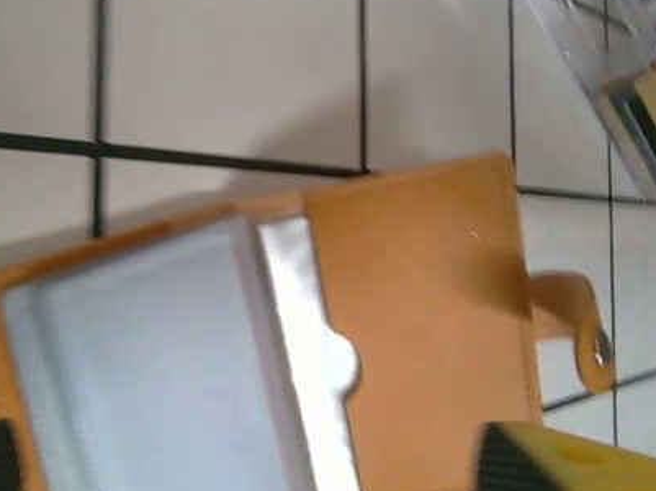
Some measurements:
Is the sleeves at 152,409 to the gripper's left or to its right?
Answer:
Left!
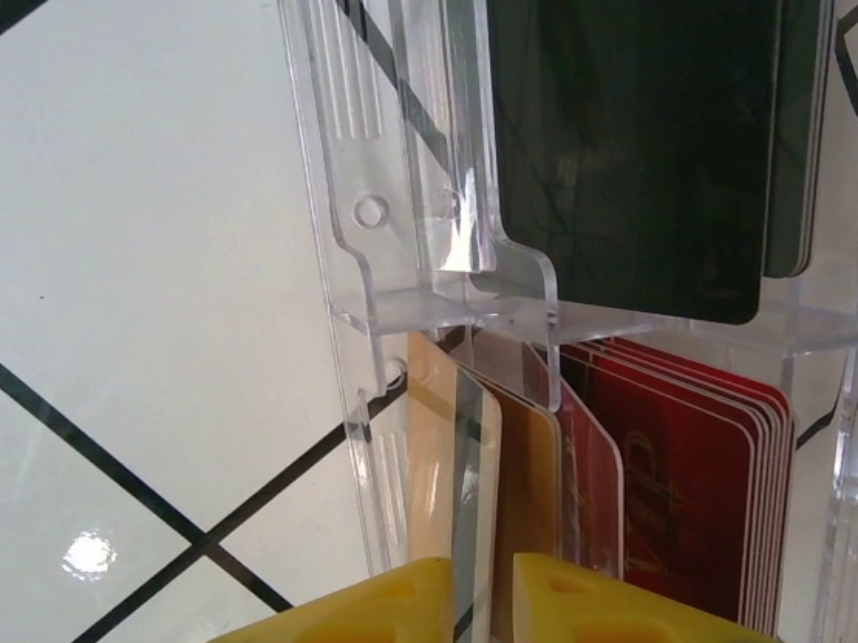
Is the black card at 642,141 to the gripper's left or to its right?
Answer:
Right!
